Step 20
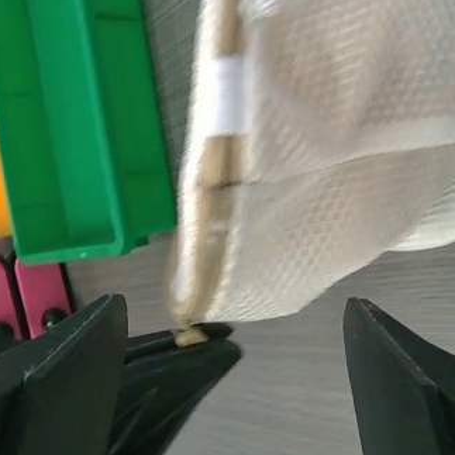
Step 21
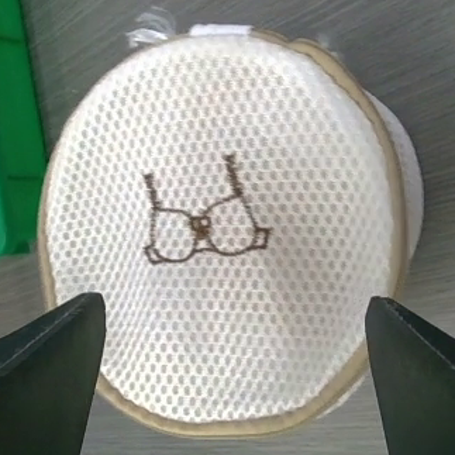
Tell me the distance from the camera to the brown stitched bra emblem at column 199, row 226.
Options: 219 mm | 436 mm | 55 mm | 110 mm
219 mm
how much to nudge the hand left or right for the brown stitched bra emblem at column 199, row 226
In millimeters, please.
15 mm left
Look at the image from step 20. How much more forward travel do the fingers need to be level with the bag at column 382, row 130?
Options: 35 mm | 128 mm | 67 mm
67 mm
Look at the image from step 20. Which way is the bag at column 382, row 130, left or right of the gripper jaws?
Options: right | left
right
